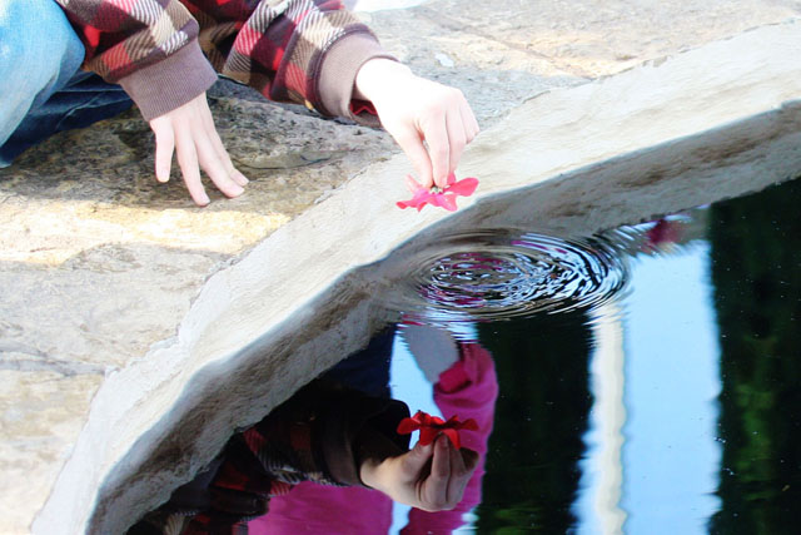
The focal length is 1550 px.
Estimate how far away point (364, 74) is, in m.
1.284
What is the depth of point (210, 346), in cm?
117.6
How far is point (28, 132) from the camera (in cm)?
140.3
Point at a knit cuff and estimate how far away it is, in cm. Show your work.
Position in the image: (170, 82)
Endpoints: (133, 99), (208, 63)
Span in pixels = √((208 - 133)² + (99 - 63)²) = 83 px
True span ≈ 7.0 cm
Distance = focal length × true span / span in pixels = 1550 × 7.0 / 83 = 130.7 cm
